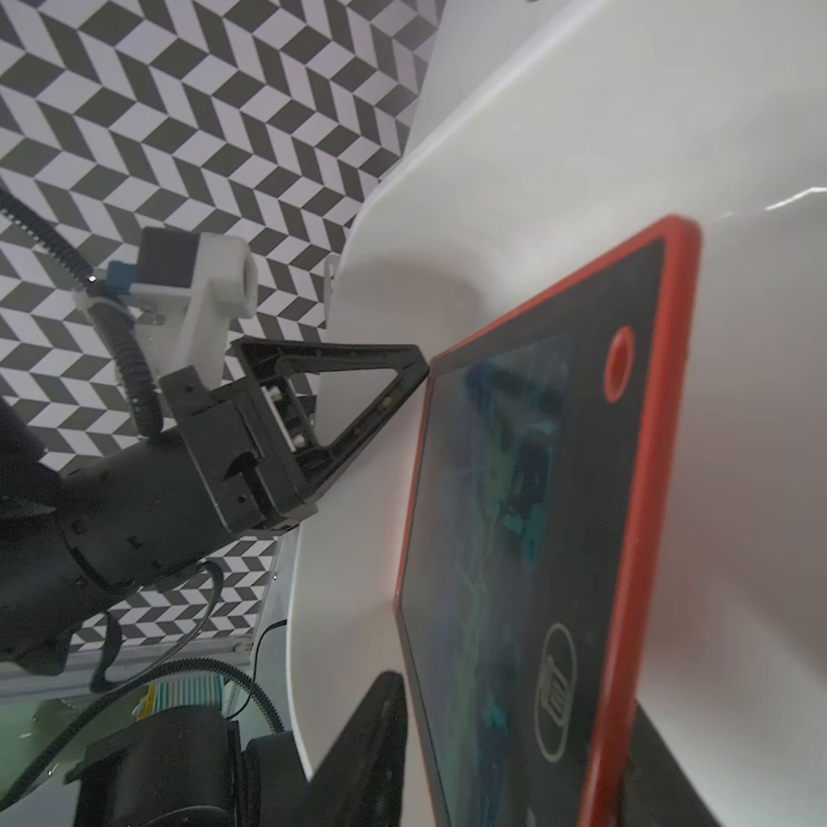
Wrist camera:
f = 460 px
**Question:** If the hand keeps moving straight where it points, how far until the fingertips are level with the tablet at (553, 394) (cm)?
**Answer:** 2.5 cm

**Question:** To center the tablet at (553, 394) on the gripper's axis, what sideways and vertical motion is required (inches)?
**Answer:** 0.8 in to the right, 2.0 in up

